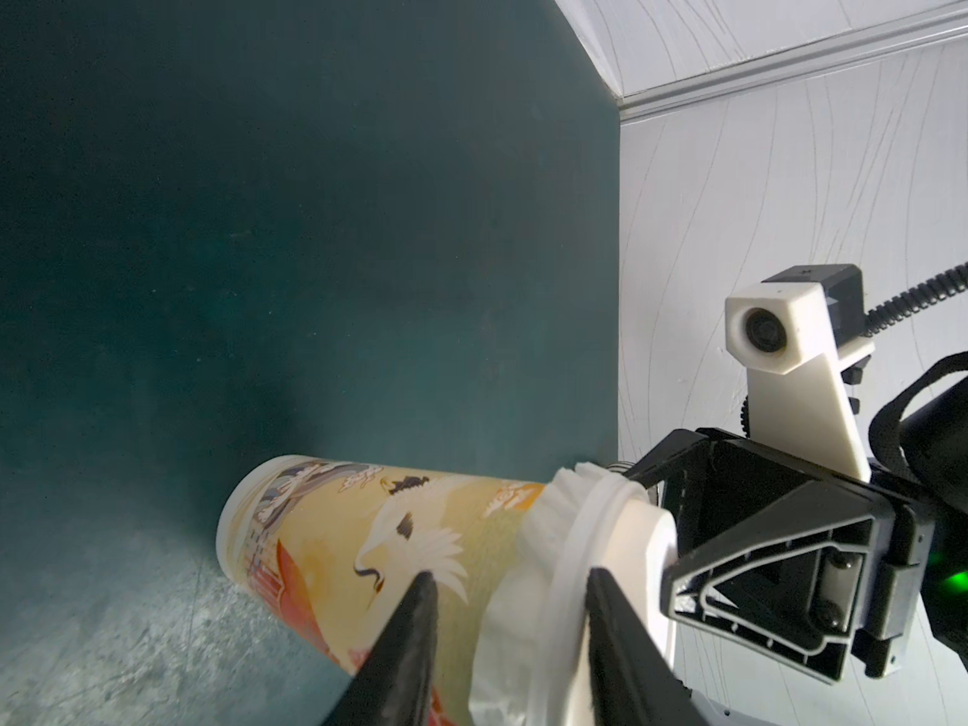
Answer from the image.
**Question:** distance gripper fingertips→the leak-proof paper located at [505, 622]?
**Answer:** 0.5 centimeters

